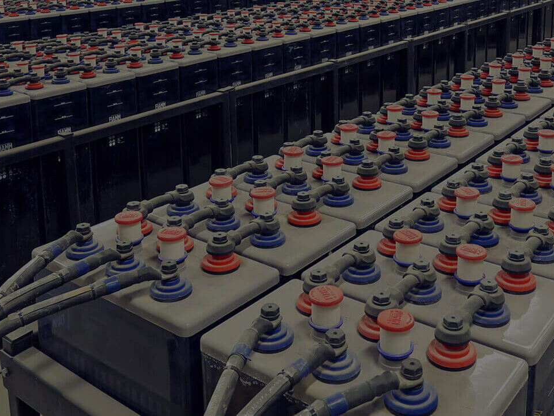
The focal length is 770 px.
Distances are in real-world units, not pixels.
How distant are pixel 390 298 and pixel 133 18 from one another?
5580 millimetres

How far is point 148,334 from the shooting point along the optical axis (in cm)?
136

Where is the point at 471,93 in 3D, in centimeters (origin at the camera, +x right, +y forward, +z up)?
(67, 275, 40)

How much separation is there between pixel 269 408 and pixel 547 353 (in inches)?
21.4

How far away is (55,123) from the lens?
3244mm

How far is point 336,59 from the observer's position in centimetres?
496

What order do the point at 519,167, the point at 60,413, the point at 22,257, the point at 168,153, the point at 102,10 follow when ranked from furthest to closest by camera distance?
the point at 102,10
the point at 168,153
the point at 22,257
the point at 519,167
the point at 60,413

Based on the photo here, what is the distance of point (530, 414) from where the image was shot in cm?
139

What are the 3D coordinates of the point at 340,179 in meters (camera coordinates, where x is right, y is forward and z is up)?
(0.15, 1.86, 0.07)

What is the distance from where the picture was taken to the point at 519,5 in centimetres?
794

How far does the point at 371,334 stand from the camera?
128cm

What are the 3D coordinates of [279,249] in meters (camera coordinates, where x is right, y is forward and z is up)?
(0.00, 1.59, -0.09)

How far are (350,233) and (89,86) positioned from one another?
2.01 m

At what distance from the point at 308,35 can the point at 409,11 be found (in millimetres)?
1424

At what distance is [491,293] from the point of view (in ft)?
4.48

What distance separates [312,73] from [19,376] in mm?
3364

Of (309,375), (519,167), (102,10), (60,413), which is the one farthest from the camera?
(102,10)

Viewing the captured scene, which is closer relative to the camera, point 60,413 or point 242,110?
point 60,413

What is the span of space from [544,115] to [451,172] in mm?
708

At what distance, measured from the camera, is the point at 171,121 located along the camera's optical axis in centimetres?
383

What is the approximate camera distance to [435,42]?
6.24 metres

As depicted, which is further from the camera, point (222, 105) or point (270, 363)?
point (222, 105)

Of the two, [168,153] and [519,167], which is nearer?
[519,167]
